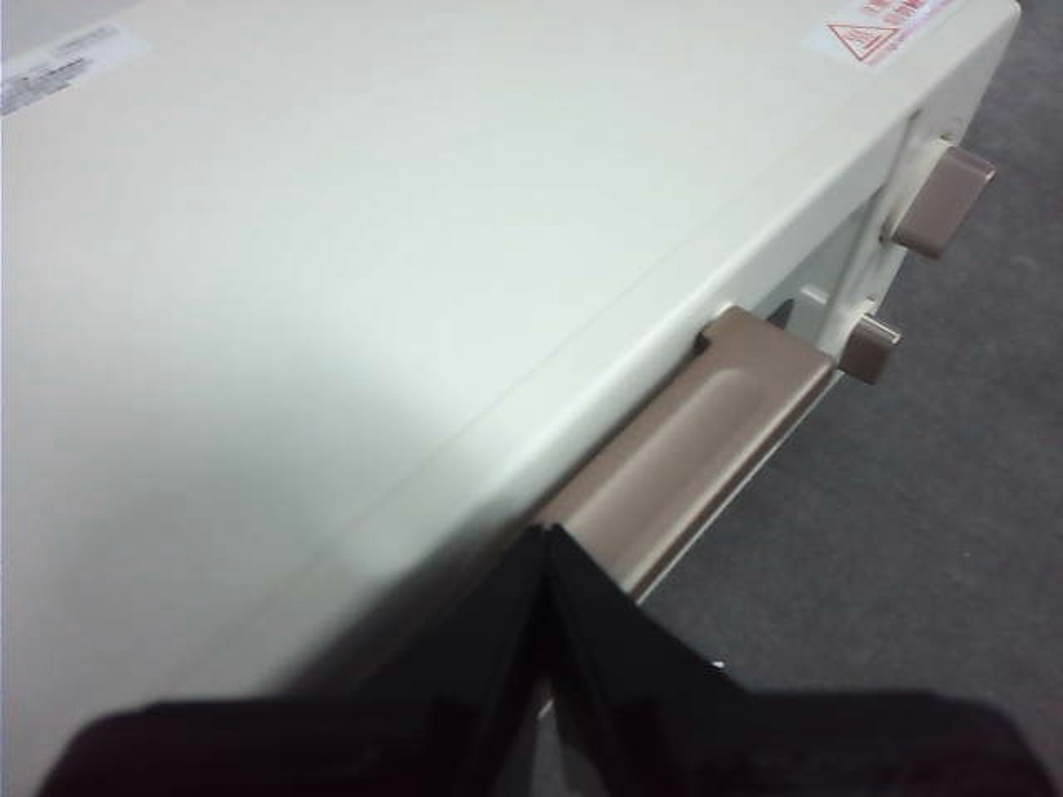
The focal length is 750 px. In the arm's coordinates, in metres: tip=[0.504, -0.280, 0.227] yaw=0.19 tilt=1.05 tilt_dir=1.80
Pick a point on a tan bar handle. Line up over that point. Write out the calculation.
Tan bar handle: at (696, 439)
Where the gripper would land: (549, 580)
Offset right in the image ≈ 0.029 m
Offset up in the image ≈ 0.035 m
Image right, in the arm's axes = (cos(yaw), sin(yaw)) = (cos(0.19), sin(0.19)) = (0.982, 0.189)
Image up, in the arm's axes = (-sin(yaw), cos(yaw)) = (-0.189, 0.982)
Move = offset right × image right + offset up × image up = 0.029 × (0.982, 0.189) + 0.035 × (-0.189, 0.982) = (0.022, 0.040) m
Goal = tip + move = (0.504, -0.280) + (0.022, 0.040) = (0.526, -0.240) m
Length of the move = √(0.022² + 0.040²) = 0.046 m
Already lined up (within 0.02 m)? 0.046 ≥ 0.02, so no
